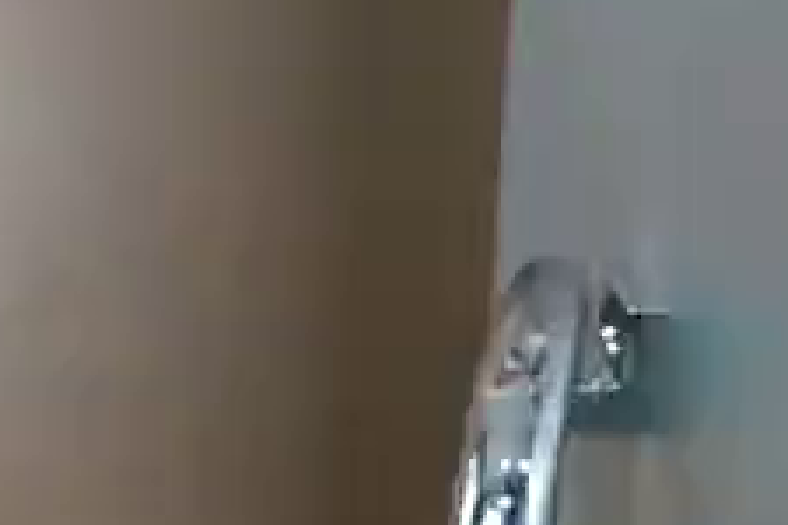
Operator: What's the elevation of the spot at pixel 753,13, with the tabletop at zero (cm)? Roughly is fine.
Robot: Around 21 cm
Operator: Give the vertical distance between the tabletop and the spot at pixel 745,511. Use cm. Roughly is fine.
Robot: Around 22 cm
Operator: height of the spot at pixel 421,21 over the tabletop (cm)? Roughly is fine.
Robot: Around 0 cm
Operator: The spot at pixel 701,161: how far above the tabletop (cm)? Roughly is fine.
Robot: Around 20 cm
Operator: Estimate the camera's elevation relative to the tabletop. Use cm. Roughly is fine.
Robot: Around 36 cm
